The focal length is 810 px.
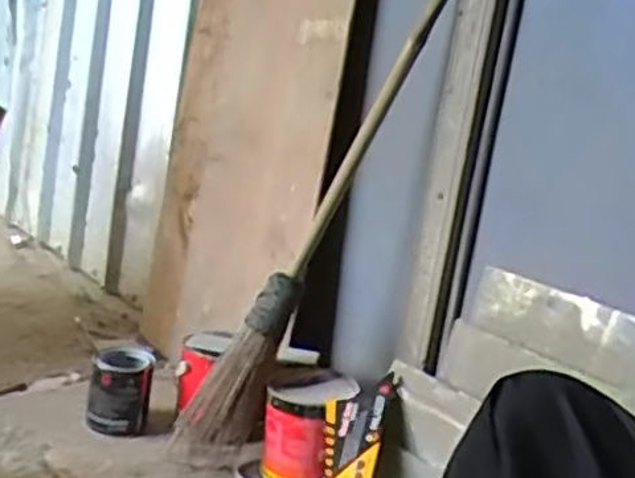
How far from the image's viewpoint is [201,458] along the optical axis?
133.5 cm

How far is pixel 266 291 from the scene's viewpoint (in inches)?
51.18

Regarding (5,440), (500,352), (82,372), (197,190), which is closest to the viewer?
(500,352)

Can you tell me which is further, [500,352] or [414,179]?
[414,179]

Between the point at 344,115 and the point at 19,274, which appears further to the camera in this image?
the point at 19,274

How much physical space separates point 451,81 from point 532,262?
1.053ft

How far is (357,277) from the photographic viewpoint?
1.415 m

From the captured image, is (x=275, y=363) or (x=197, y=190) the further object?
(x=197, y=190)

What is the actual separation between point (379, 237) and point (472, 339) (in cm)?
25.4

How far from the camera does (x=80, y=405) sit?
1458mm

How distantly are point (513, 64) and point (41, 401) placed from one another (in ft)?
3.295

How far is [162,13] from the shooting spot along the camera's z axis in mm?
2310

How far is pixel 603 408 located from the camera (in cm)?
53.1

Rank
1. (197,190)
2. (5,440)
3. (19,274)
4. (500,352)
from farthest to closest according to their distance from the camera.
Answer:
(19,274)
(197,190)
(5,440)
(500,352)

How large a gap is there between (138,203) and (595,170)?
1.446 meters

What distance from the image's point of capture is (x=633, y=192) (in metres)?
1.180

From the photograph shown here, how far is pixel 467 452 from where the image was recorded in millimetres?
570

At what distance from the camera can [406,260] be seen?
1.431m

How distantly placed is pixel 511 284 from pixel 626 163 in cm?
24.8

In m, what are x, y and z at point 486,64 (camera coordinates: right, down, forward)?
(0.267, -0.277, 1.269)

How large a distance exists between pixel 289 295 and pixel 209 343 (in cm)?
19.1

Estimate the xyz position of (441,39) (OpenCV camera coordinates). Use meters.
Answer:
(0.204, -0.330, 1.321)

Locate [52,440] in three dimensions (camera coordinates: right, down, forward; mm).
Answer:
(-438, 332, 1346)
